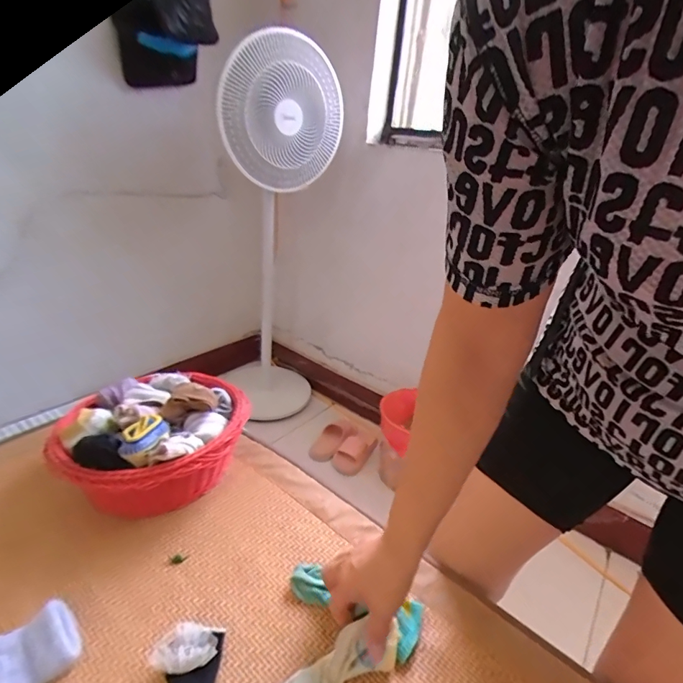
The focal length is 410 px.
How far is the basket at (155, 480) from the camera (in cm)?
65.8
